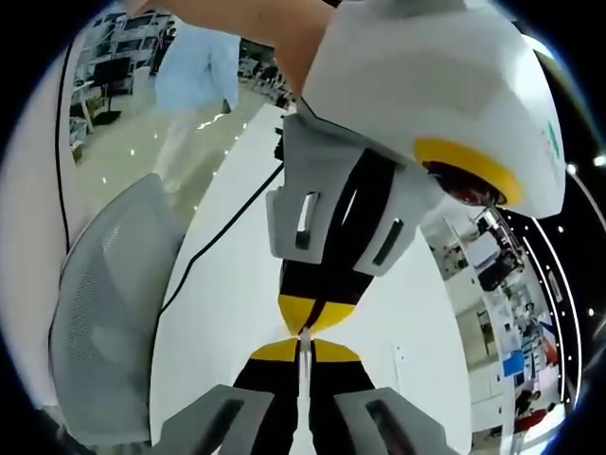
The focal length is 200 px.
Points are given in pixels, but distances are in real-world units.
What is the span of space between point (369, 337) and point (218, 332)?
36.7cm

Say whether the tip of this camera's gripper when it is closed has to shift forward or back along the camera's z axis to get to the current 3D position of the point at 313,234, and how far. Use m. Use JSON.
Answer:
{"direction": "back", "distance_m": 0.044}

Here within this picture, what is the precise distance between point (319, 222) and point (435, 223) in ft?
10.924

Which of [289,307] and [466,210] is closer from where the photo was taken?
[289,307]

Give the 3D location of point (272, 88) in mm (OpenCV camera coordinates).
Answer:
(-846, -4268, 4278)

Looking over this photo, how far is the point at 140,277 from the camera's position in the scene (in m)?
0.278

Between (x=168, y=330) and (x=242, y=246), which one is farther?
(x=242, y=246)

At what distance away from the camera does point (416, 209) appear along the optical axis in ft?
0.254

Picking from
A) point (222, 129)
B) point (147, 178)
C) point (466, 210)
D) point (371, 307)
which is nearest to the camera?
point (147, 178)

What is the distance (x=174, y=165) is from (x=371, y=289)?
221.1cm

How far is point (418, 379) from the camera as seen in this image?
0.436 meters

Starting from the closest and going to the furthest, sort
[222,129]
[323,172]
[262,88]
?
[323,172] → [222,129] → [262,88]

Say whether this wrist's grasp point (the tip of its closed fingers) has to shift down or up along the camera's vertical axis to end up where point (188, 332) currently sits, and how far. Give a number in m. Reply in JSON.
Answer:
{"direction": "down", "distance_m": 0.098}

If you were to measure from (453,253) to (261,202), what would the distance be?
3.202 metres

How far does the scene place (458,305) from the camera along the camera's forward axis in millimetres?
1874

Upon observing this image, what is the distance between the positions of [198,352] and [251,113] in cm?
409.6

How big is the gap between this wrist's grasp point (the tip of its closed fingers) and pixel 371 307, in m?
0.460

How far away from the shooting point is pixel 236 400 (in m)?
0.048

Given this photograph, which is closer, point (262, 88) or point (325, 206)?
point (325, 206)

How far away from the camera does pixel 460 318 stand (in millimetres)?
2397

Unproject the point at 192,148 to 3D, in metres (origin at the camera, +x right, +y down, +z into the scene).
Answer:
(-1.368, -1.180, 2.016)

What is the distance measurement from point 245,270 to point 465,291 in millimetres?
2603

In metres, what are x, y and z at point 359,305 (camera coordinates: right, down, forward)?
(0.153, 0.169, 0.511)

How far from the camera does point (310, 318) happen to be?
4.34 inches

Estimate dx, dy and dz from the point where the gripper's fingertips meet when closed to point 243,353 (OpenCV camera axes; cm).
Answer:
(-11.7, 14.1, 18.1)

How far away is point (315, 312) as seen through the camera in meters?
0.108

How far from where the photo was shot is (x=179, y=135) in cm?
203.9
